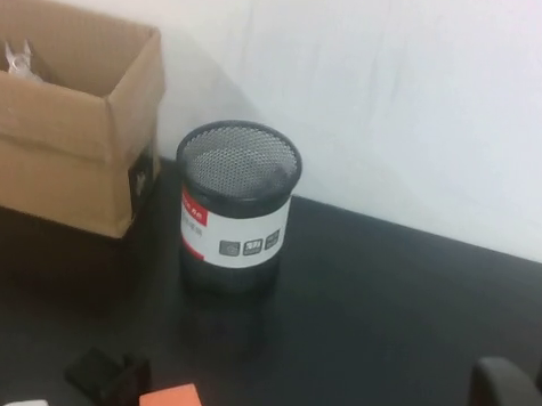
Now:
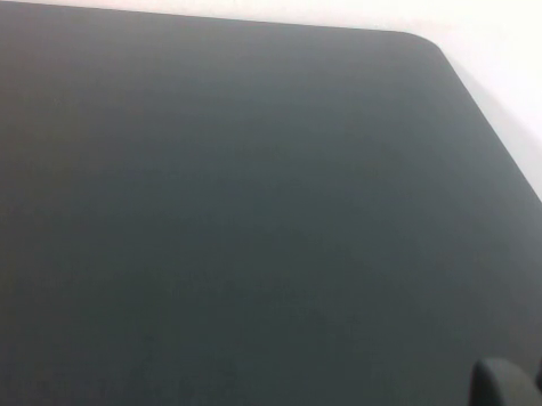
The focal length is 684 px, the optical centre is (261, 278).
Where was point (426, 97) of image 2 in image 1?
out of view
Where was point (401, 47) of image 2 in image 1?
out of view
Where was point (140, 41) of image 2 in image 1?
[453, 298]
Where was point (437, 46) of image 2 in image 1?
out of view
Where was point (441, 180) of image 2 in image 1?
out of view
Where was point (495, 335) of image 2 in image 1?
out of view
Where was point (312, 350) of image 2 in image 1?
out of view
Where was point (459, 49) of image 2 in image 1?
out of view
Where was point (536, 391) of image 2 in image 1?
on the gripper
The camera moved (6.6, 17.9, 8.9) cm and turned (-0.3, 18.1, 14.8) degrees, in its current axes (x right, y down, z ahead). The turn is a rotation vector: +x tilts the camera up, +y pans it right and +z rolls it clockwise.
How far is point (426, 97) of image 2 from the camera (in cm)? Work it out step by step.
Same point in image 1: out of view, so can't triangulate
Estimated depth ≈ 55.6 cm
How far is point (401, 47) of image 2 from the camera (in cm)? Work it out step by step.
Same point in image 1: out of view, so can't triangulate
Estimated depth ≈ 62.5 cm
